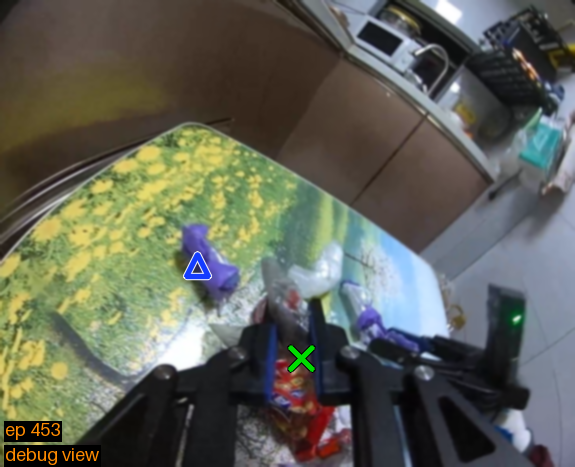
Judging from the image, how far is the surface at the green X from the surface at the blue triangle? 123 mm
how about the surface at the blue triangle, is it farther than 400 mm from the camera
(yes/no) no
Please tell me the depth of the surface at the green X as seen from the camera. 111 mm
